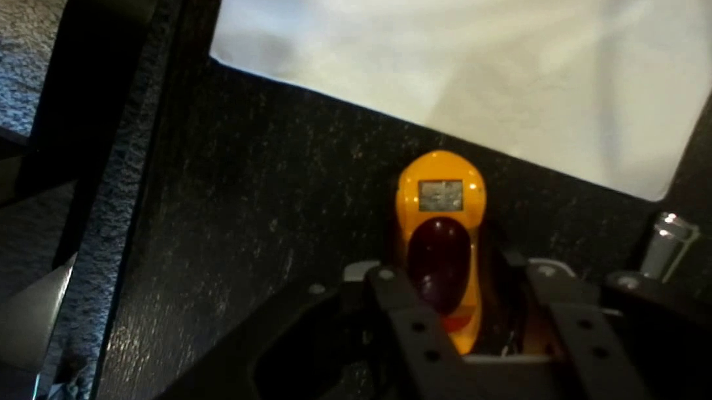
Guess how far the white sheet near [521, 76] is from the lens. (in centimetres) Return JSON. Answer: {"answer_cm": 16.3}
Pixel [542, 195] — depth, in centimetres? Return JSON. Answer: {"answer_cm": 17.4}
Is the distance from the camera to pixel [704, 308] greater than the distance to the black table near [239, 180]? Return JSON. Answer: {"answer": false}
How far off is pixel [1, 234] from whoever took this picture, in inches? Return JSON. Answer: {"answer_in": 13.7}
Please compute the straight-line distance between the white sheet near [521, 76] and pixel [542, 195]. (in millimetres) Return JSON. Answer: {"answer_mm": 43}
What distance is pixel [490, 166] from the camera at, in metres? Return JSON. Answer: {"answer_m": 0.171}
